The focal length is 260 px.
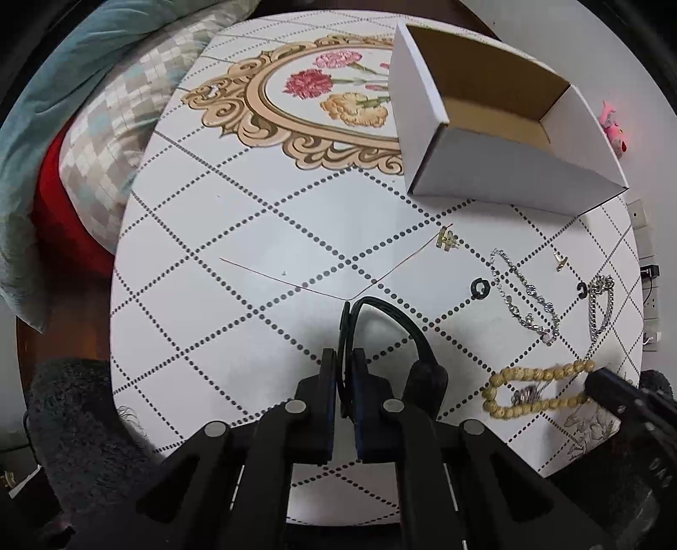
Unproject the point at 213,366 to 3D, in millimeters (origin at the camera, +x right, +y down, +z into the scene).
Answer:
(-81, 50, 146)

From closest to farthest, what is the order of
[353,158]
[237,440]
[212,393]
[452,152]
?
[237,440] < [452,152] < [212,393] < [353,158]

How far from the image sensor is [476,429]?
6.2 centimetres

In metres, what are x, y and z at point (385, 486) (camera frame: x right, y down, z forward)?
(0.030, 0.133, 0.135)

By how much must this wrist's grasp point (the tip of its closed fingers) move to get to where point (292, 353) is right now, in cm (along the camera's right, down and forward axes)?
(-2.8, 0.4, 1.7)

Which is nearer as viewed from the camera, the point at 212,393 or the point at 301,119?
the point at 212,393

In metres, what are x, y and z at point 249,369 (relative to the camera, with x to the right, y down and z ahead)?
(-0.056, 0.050, 0.146)

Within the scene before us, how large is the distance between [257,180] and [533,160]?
17.7 centimetres

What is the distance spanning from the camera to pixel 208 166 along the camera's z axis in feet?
0.543

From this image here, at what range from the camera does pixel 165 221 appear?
159 millimetres

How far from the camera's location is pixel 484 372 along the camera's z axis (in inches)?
5.73

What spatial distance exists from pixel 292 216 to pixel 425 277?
9.1 cm

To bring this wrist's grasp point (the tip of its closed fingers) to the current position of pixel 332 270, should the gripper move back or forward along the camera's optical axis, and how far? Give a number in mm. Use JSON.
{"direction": "forward", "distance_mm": 24}

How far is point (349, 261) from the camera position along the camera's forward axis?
0.155m

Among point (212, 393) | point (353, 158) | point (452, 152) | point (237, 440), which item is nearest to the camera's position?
point (237, 440)

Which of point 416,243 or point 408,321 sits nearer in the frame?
point 408,321

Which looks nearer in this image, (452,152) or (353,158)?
(452,152)

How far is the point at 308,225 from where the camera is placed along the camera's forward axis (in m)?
0.158

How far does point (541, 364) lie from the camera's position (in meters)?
0.145

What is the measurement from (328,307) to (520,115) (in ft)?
0.883

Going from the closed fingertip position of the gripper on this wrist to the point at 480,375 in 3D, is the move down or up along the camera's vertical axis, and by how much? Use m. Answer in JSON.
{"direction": "down", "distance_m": 0.022}

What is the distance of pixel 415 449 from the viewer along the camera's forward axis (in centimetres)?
5.8

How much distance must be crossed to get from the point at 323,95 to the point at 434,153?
0.126 m

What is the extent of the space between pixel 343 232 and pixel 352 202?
2.2cm

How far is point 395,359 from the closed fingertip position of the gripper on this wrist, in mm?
37

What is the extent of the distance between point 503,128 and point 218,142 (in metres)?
0.249

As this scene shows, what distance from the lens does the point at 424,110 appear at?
0.340ft
